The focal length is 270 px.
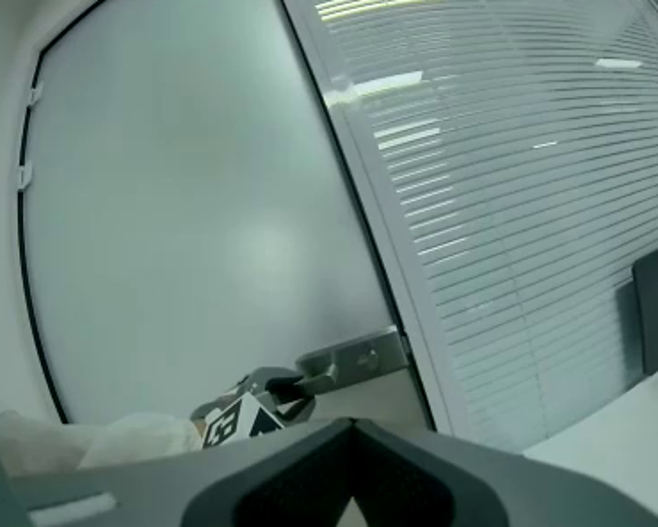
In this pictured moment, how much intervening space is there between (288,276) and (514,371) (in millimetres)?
422

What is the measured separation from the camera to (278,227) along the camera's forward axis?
17.55 inches

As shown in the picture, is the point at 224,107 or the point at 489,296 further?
the point at 224,107

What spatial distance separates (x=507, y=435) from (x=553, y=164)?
0.51m

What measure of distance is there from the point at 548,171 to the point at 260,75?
0.57 m

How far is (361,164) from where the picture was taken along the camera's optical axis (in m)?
0.41

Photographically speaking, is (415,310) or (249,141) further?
(249,141)

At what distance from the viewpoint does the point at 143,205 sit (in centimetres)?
48.2

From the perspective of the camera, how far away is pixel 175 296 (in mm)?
462

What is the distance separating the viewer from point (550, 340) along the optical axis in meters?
0.37

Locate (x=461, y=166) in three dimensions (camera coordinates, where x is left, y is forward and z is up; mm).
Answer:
(-218, 409, 166)

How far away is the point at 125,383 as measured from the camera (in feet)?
1.54

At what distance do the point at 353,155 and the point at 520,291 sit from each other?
0.36m

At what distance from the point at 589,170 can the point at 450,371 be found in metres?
0.47

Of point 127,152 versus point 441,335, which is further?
point 127,152

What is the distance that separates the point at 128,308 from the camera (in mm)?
474

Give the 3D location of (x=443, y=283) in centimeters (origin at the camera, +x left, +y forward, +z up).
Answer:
(-18.2, 40.1, -3.1)

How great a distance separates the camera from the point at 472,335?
15.41 inches

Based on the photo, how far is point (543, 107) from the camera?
0.39 metres

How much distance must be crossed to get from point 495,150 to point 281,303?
0.45m

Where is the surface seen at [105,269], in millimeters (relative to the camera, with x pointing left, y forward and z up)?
(472, 487, -4)
